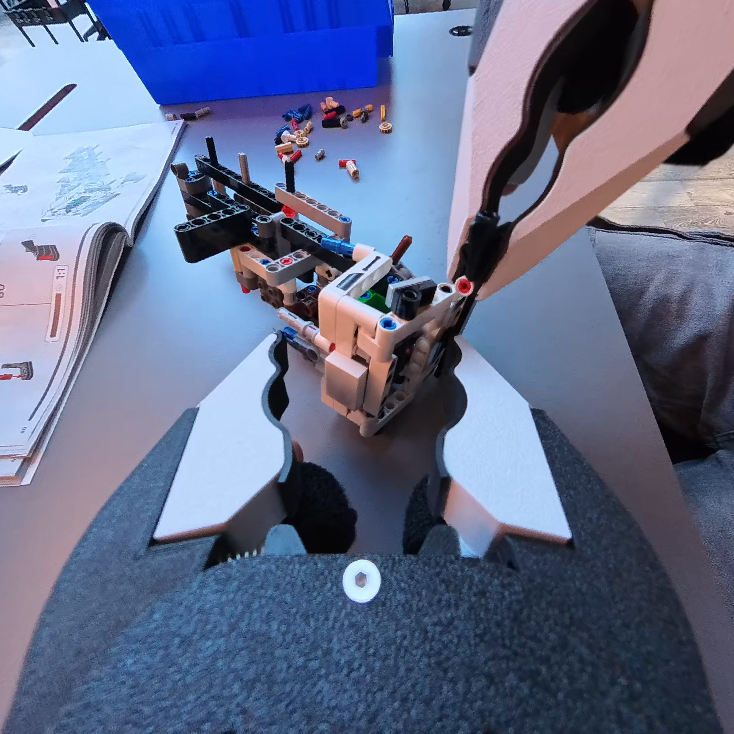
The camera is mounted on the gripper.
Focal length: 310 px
Let me check the distance from the surface at <564, 37> to the surface at <437, 300>.
A) 7.8 centimetres
B) 4.0 centimetres
A) 7.8 centimetres

Given the surface at <278, 531> and the surface at <653, 184>, return the one closer to the camera.
A) the surface at <278, 531>
B) the surface at <653, 184>
A) the surface at <278, 531>

Does the surface at <564, 37> appear deeper in the image than the surface at <239, 190>?
A) Yes
B) No
B) No

So how far is the surface at <278, 531> from the surface at <606, 122>?
A) 13.1 centimetres
B) 25.4 centimetres
C) 95.8 centimetres
D) 49.4 centimetres
A) 13.1 centimetres

Depth to the surface at <606, 122>, please.
A) 37.4 centimetres
B) 17.7 centimetres
C) 8.4 centimetres
D) 79.0 centimetres
C) 8.4 centimetres

